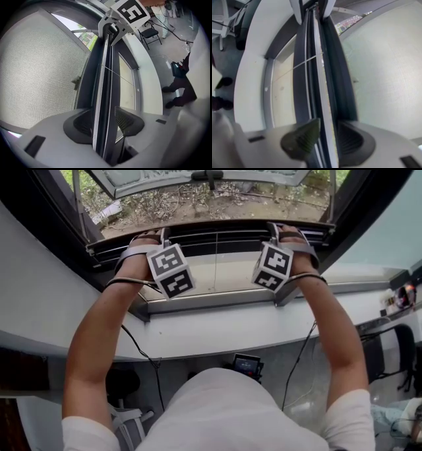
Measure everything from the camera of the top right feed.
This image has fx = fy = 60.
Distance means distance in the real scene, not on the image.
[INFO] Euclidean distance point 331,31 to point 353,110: 0.194 metres
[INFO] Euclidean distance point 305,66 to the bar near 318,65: 0.034 metres
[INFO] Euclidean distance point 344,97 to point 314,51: 0.137 metres
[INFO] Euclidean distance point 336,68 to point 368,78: 0.308 metres
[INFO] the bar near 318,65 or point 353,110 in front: Point 353,110
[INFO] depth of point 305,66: 0.161 metres
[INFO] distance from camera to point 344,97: 0.112 metres
